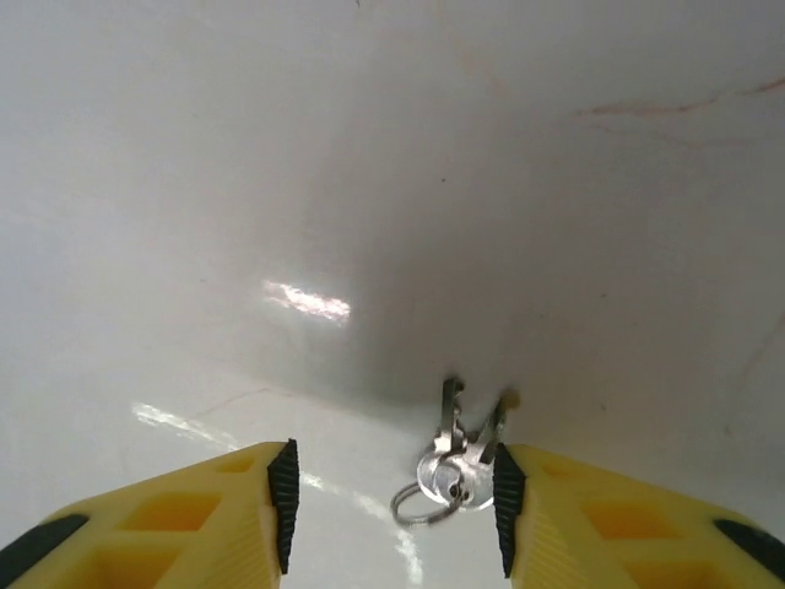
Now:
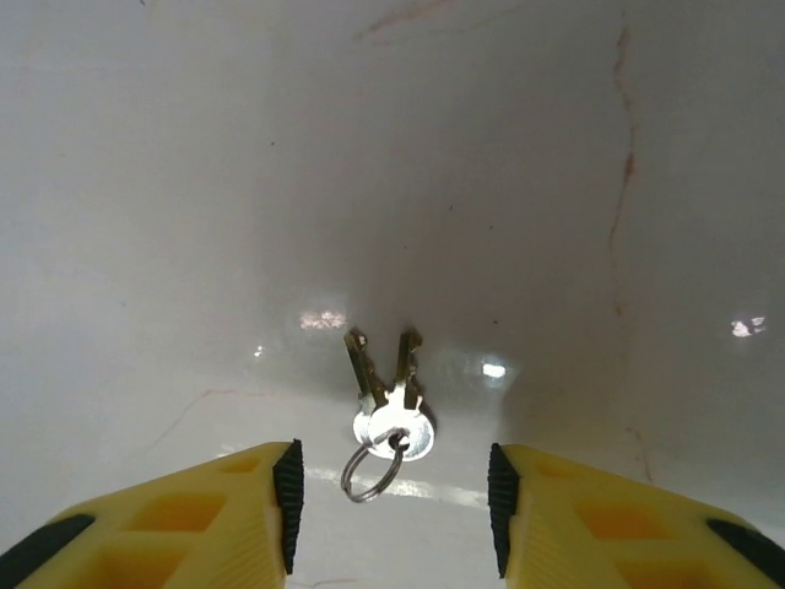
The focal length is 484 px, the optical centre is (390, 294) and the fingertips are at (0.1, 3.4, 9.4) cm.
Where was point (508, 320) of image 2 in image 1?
[614, 407]
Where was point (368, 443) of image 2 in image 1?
[428, 485]
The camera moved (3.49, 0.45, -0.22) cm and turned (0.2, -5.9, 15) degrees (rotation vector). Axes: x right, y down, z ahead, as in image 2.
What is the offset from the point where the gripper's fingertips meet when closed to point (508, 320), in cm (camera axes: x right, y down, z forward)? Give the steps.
In image 1: (614, 407)
Lens distortion: small
With the camera's turn undone = (614, 407) rotated by (-0.2, 5.9, -15) degrees = (701, 343)
Parallax in x = 701 - 508 = 193 px
Pixels from centre = 701 - 390 = 311 px
Depth = (focal length · move right - pixels from centre · move ahead) / parallax = (484 · 3.49 - 311 · (-0.22)) / 193 = (1689.16 - (-68.42)) / 193 = 1757.58 / 193 = 9.1 cm
Right of the camera = (x - centre x) · depth / focal length = (508 - 390) · 9.1 / 484 = 2.2 cm
Down from the camera = (y - centre y) · depth / focal length = (320 - 294) · 9.1 / 484 = 0.5 cm
Offset = (right, down, depth) - fingertips = (2.2, 0.5, 9.1) - (0.1, 3.4, 9.4) = (2.1, -2.9, -0.3) cm
Between the fingers? no
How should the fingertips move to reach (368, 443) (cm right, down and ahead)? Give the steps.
In image 1: (428, 485)
Lens distortion: small
With the camera's turn undone = (428, 485) rotated by (-0.2, 5.9, -15) degrees = (528, 467)
Parallax in x = 528 - 368 = 160 px
Pixels from centre = 528 - 390 = 138 px
Depth = (focal length · move right - pixels from centre · move ahead) / parallax = (484 · 3.49 - 138 · (-0.22)) / 160 = (1689.16 - (-30.36)) / 160 = 1719.52 / 160 = 10.7 cm
Right of the camera = (x - centre x) · depth / focal length = (368 - 390) · 10.7 / 484 = -0.5 cm
Down from the camera = (y - centre y) · depth / focal length = (443 - 294) · 10.7 / 484 = 3.3 cm
Offset = (right, down, depth) - fingertips = (-0.5, 3.3, 10.7) - (0.1, 3.4, 9.4) = (-0.6, -0.1, 1.3) cm
Between the fingers? maybe
